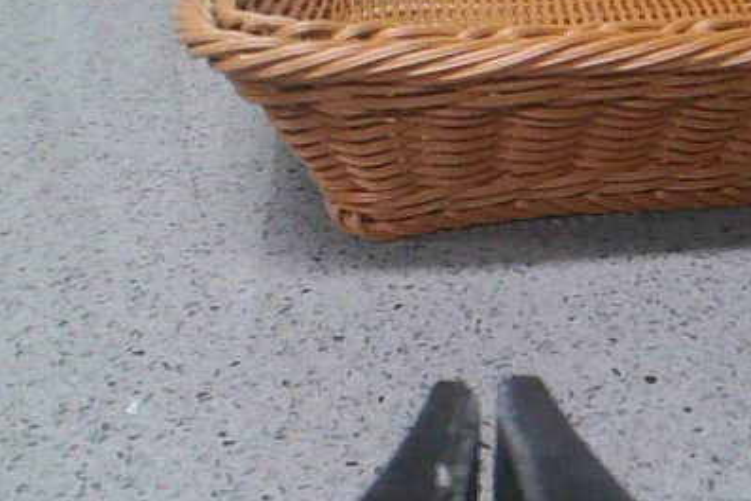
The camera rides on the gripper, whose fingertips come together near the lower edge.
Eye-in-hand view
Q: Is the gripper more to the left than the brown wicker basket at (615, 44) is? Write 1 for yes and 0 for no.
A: 1
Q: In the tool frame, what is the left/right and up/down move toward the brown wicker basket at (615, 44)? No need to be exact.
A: 3 cm right, then 4 cm up
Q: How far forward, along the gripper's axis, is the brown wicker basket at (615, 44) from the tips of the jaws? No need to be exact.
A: About 11 cm
